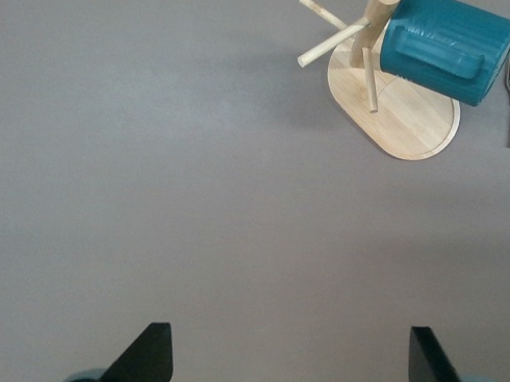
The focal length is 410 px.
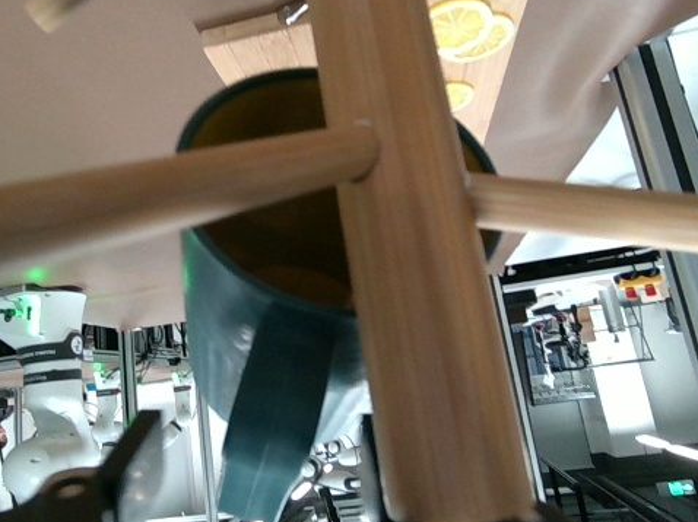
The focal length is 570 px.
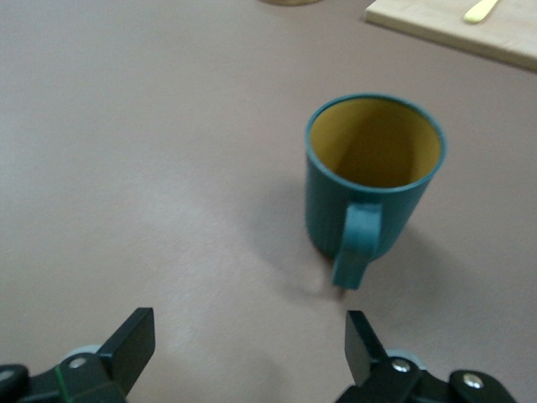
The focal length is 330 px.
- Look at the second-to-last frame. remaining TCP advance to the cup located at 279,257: 0.7 cm.
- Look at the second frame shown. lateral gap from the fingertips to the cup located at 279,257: Right 0.5 cm.
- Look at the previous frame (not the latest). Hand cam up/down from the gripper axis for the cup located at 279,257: Up.
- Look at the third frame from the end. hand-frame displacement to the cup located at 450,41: Right 11.8 cm, then up 17.4 cm, then forward 17.7 cm.
